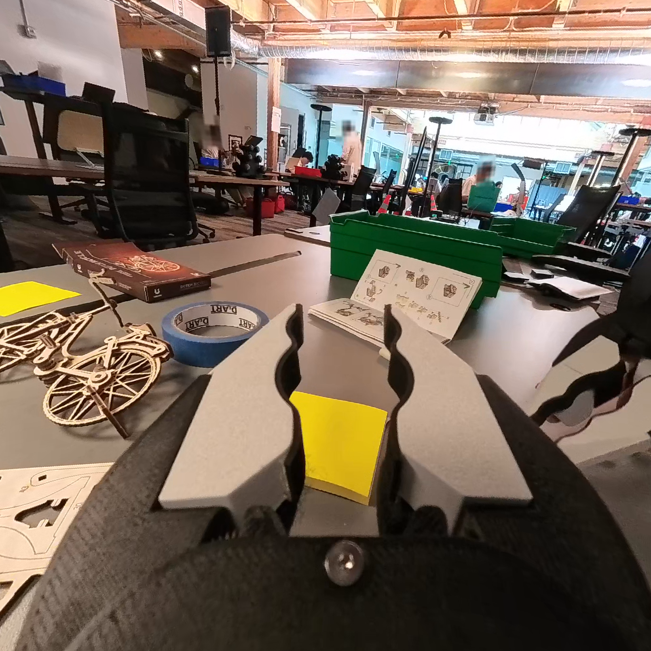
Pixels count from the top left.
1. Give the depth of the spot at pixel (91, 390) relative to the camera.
21 centimeters
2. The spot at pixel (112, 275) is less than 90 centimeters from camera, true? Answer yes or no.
yes
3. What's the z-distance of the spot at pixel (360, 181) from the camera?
453 centimeters
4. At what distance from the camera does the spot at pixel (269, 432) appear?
8 centimeters
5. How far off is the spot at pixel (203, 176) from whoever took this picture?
264 centimeters
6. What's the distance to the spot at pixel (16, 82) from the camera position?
326 centimeters
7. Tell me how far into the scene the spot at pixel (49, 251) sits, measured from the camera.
277 centimeters
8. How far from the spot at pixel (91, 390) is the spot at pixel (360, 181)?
480 centimeters
